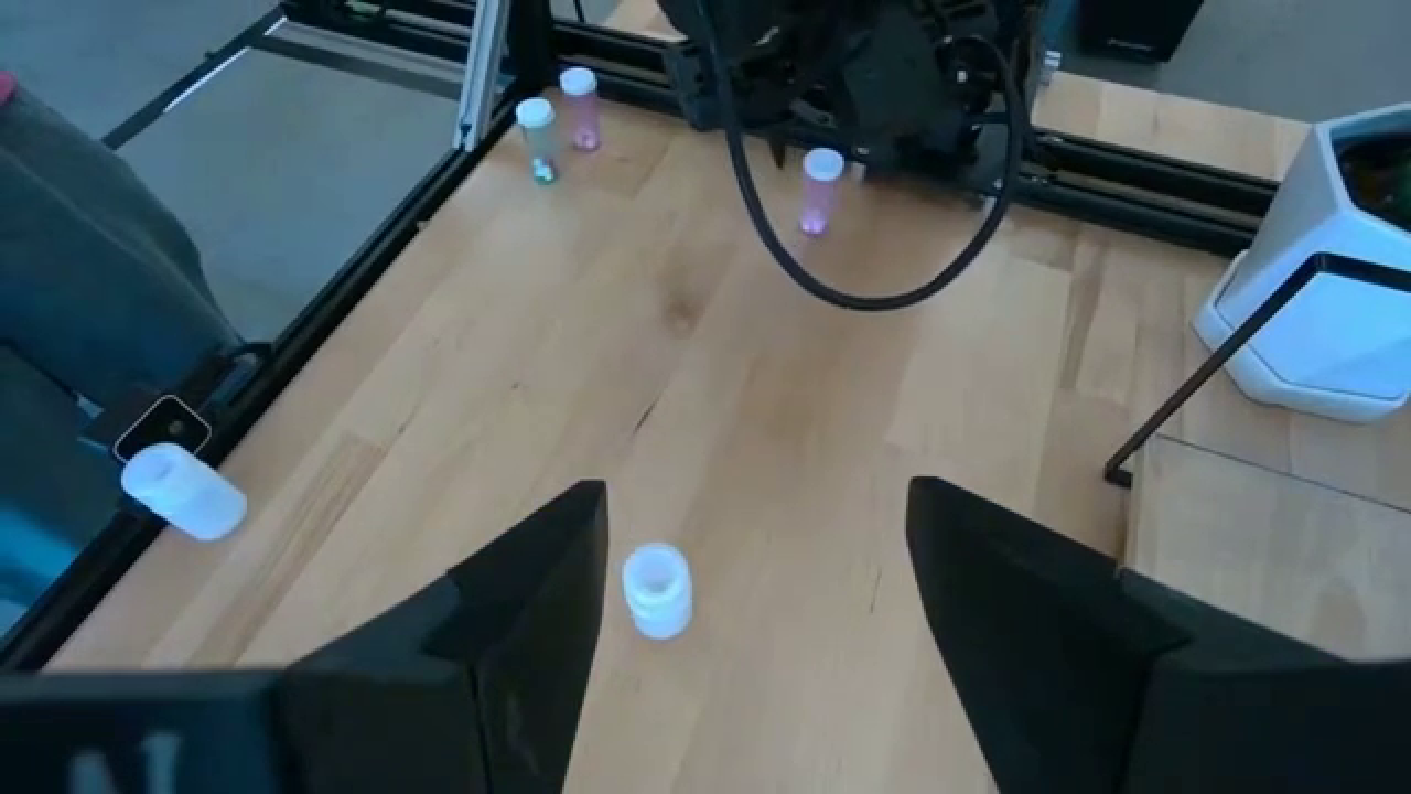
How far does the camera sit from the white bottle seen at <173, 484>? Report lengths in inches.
approximately 14.7 in
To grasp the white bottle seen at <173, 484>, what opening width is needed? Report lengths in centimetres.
approximately 3.5 cm
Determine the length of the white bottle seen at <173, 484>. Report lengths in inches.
approximately 2.6 in
